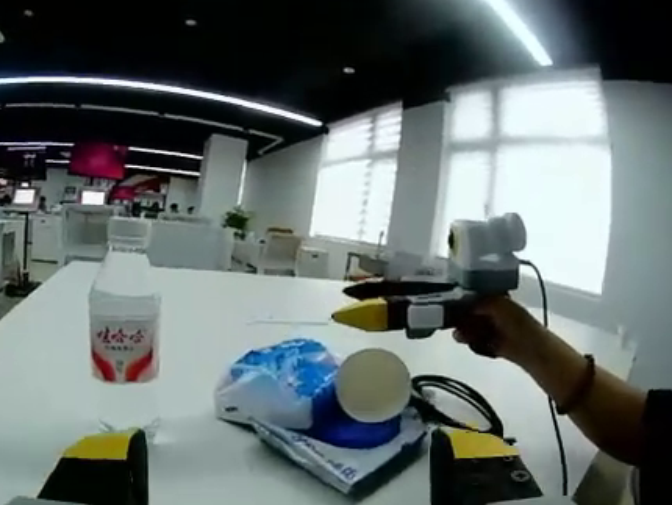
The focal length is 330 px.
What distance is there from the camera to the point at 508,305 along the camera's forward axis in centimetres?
29.4

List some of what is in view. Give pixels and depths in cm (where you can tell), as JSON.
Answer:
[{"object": "cream ball", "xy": [372, 385], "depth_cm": 29.5}, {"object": "flat white packet", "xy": [327, 454], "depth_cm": 22.8}, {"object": "clear water bottle", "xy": [124, 336]}, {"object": "blue tissue pack", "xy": [272, 376], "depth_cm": 26.6}, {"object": "coiled black cable", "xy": [460, 396]}]

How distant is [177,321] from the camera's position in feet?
1.76

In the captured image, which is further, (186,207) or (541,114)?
(186,207)

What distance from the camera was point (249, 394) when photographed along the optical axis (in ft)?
0.85

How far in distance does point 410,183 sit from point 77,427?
351.8 cm

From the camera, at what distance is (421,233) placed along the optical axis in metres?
3.26

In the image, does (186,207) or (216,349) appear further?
(186,207)

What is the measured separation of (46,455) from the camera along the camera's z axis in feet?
0.45

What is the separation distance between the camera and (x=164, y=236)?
1.27 metres

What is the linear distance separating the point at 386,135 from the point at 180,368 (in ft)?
13.09

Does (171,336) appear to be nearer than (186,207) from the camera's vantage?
Yes

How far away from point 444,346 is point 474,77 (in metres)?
3.05

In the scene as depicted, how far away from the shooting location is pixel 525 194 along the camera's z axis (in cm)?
232.7

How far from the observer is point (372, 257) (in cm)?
344.1

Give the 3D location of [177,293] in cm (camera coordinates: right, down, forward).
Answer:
(-38.6, 9.6, 74.2)

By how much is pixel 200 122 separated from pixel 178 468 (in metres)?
5.96

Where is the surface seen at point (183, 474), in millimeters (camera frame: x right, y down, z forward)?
(-108, 162, 184)
